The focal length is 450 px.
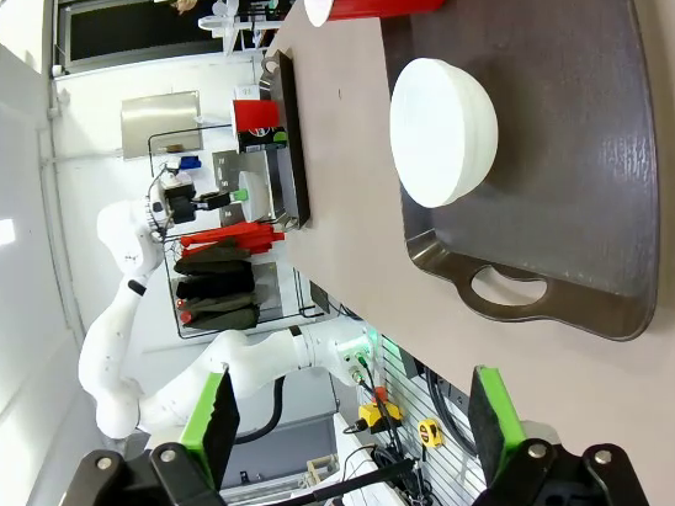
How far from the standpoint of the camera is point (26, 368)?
106.01 inches

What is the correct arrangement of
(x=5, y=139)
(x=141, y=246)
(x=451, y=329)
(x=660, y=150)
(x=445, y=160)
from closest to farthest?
(x=660, y=150) < (x=445, y=160) < (x=451, y=329) < (x=141, y=246) < (x=5, y=139)

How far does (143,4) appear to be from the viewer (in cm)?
365.2

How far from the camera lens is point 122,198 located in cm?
387.2

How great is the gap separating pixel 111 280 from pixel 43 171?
1232 mm

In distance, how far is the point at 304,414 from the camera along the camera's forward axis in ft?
16.100

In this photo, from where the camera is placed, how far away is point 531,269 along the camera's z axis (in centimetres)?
31.0

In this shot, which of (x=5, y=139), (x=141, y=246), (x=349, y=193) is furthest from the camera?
(x=5, y=139)

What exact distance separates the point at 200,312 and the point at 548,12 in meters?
4.386

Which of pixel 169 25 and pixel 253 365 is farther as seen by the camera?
pixel 169 25

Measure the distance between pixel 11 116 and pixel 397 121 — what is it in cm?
361.2

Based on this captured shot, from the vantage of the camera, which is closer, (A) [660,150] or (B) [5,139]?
(A) [660,150]

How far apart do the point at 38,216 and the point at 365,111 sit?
368.6 cm

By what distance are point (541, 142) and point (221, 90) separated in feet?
13.925

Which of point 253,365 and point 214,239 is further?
point 214,239

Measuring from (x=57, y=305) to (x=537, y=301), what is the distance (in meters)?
4.087

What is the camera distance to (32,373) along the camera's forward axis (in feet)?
9.125

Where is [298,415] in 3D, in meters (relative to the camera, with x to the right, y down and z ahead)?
(-0.449, 1.863, 4.889)

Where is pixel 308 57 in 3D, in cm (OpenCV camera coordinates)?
(-5.3, -35.4, 75.5)

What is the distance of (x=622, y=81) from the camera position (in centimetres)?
20.1

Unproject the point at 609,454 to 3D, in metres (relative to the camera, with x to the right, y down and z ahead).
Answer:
(0.064, 0.048, 0.085)

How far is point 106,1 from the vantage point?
3461 mm

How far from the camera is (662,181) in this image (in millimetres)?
191
